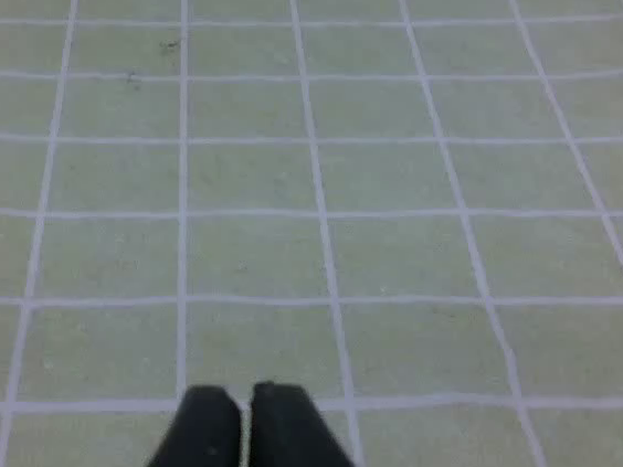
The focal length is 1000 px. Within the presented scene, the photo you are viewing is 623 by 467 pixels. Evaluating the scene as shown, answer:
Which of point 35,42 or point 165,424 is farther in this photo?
point 35,42

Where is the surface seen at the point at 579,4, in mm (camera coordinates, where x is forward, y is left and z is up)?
(451, -117, 101)

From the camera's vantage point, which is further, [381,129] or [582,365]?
[381,129]

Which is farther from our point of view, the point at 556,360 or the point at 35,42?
the point at 35,42

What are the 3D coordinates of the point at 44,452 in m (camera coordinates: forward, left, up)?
(0.265, 0.072, -0.059)

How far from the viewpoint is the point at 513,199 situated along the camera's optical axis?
35.2 cm

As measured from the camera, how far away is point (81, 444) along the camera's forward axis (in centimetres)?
26.8

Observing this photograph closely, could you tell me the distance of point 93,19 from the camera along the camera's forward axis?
0.414 meters

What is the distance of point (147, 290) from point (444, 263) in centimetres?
9.7

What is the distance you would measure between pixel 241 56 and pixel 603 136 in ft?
0.468

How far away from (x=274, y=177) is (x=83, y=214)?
0.069 meters

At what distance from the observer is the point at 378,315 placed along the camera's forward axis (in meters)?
0.312

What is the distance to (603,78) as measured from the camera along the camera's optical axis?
40.9 cm

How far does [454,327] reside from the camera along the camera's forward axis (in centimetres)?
31.1

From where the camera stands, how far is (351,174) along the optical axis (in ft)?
1.169

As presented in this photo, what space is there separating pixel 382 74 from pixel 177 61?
8.2 centimetres

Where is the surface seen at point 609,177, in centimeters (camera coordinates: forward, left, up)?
(36.6, -10.5, 2.0)

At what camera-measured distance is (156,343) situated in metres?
0.295

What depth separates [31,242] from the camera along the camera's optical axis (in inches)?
12.58

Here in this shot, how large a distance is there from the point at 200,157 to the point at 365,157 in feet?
0.195

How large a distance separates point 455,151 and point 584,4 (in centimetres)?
12.9
